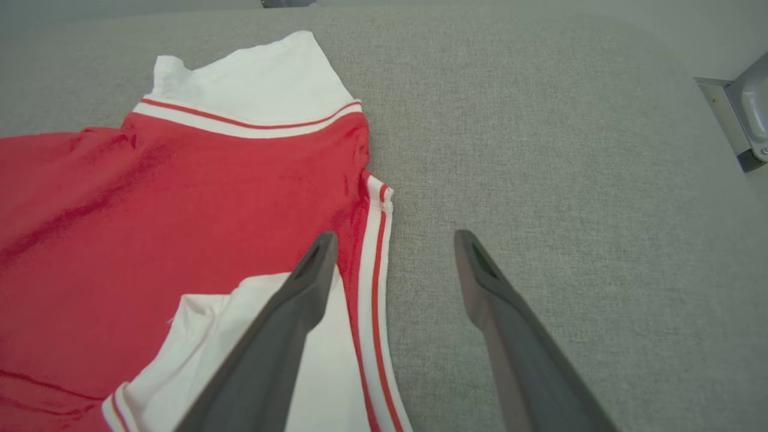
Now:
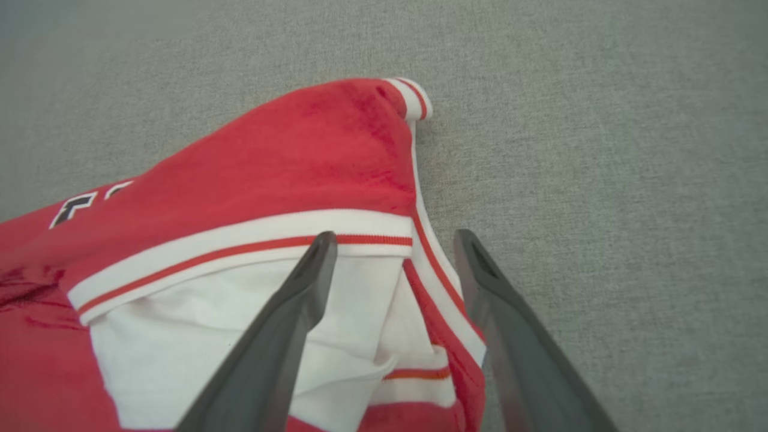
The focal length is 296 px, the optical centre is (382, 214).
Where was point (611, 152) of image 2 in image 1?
[549, 313]
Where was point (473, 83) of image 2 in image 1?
[446, 225]
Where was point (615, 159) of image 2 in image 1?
[551, 321]
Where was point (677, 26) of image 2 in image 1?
[624, 194]
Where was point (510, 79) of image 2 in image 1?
[477, 227]
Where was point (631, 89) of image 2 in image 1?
[575, 254]
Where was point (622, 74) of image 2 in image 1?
[570, 238]
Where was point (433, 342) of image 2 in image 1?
out of view
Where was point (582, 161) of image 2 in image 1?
hidden
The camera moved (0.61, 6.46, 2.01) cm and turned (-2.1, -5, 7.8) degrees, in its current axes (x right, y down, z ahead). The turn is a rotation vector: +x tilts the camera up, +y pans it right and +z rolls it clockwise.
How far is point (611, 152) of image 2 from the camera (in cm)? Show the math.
Match in image 1: (549, 313)
Lens distortion: small
Without the rotation = (549, 313) rotated by (2.1, 5, -7.8) degrees = (595, 280)
Parallax in y = 280 - 152 = 128 px
Pixels from centre = 280 - 214 = 66 px
Depth = (focal length * move down - pixels from centre * move ahead) / parallax = (296 * 6.46 - 66 * 2.01) / 128 = (1912.16 - 132.66) / 128 = 1779.5 / 128 = 13.9 cm
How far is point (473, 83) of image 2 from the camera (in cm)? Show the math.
Match in image 1: (446, 225)
Lens distortion: small
Without the rotation = (446, 225) rotated by (2.1, 5, -7.8) degrees = (474, 204)
Parallax in y = 204 - 83 = 121 px
Pixels from centre = 204 - 214 = -10 px
Depth = (focal length * move down - pixels from centre * move ahead) / parallax = (296 * 6.46 - (-10) * 2.01) / 121 = (1912.16 - (-20.1)) / 121 = 1932.26 / 121 = 16.0 cm
